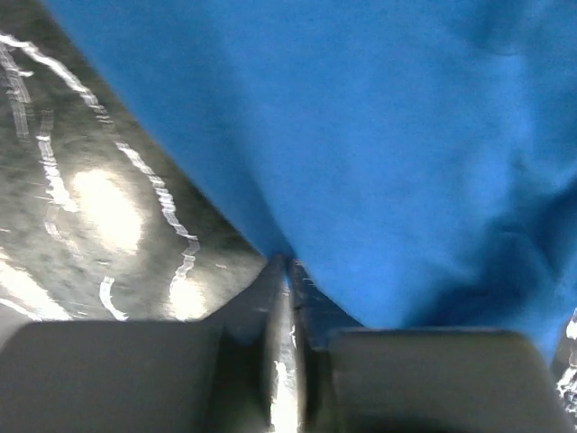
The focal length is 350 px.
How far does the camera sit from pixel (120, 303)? About 144 mm.
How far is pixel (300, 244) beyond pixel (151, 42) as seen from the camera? About 51 mm.
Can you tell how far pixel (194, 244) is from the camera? About 143 mm.
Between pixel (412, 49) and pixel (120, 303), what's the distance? About 145 mm.
